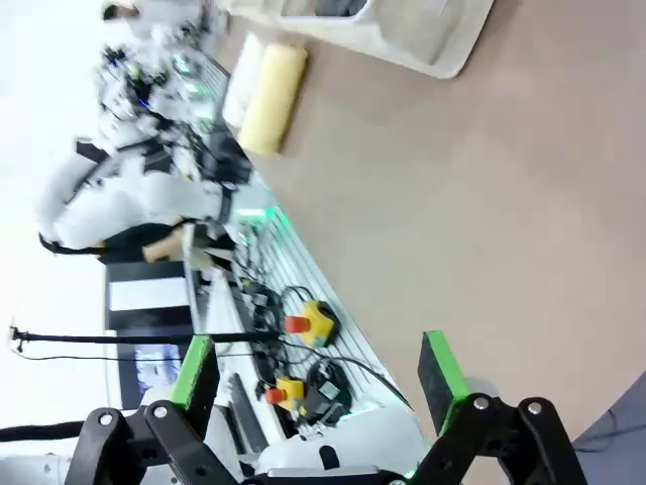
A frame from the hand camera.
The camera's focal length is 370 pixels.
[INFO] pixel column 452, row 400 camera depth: 3.8in
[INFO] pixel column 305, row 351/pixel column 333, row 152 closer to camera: Pixel column 333, row 152
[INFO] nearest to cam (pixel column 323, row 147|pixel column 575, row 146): Pixel column 575, row 146
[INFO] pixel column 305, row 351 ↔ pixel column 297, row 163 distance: 18.6in
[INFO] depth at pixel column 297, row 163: 25.3in
